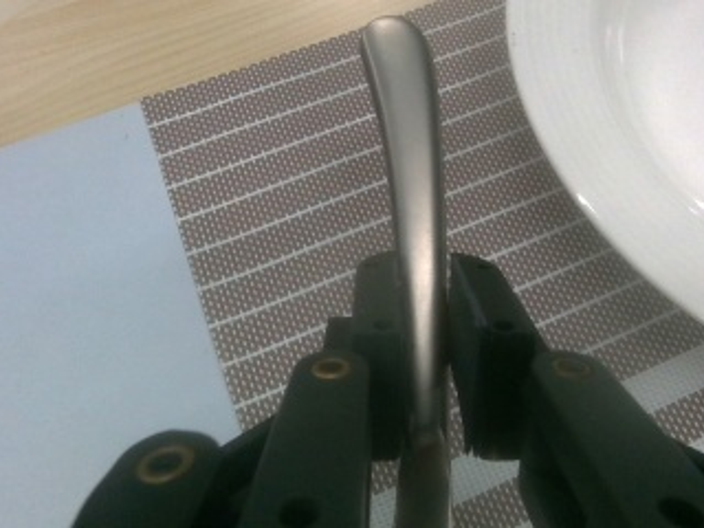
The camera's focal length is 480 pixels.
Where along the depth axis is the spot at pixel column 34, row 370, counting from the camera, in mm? That's 150 millimeters.
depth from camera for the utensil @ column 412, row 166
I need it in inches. Estimated at 3.8 inches.
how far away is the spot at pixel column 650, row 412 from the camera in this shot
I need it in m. 0.134 meters, roughly.
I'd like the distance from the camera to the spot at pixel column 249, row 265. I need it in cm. The spot at pixel column 249, row 265 sits about 15.5 centimeters away.
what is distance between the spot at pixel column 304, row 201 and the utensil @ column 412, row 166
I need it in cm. My estimate is 6.9 centimeters.
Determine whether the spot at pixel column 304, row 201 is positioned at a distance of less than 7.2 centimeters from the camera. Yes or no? No
